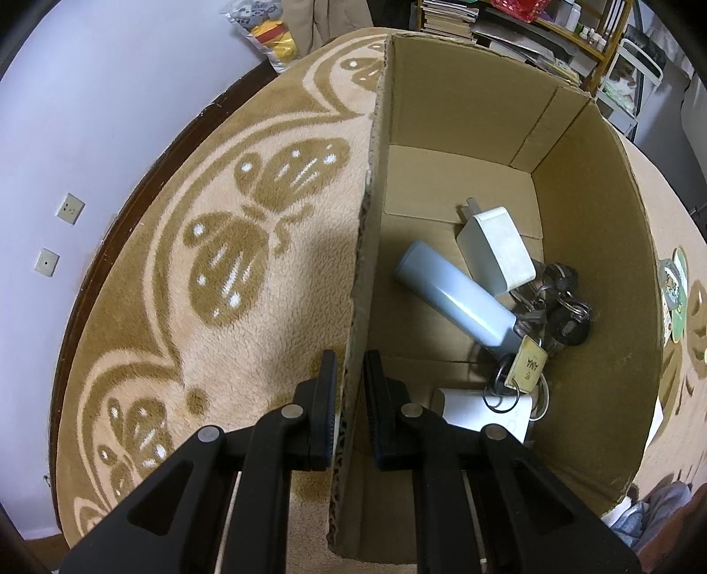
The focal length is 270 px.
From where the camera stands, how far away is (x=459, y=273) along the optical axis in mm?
156

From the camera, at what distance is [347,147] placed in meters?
0.228

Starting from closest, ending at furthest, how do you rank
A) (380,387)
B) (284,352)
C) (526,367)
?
(380,387), (526,367), (284,352)

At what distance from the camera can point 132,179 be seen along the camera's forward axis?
0.704 metres

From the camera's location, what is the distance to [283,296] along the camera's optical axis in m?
0.196

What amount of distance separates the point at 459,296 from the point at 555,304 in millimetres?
62

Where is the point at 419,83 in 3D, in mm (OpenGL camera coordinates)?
(45, 134, -136)

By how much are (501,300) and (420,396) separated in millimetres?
83

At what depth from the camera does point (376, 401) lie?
8.5cm

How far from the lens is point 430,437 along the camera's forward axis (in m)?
0.066

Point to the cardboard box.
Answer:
(592, 247)

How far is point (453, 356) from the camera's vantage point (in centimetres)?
16.6

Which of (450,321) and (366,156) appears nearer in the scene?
(450,321)

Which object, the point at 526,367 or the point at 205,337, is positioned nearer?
the point at 526,367

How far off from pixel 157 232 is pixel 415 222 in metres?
0.254

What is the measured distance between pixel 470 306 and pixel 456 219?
72 millimetres

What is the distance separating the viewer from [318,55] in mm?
303

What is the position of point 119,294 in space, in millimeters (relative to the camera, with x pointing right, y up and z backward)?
(-250, -6, -218)
